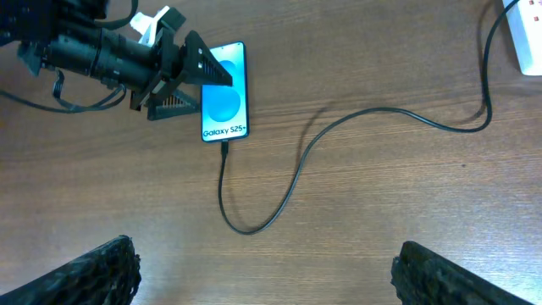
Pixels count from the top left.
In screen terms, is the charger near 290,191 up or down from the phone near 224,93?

down

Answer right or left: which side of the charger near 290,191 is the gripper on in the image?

left

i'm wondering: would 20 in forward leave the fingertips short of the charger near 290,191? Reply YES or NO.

NO

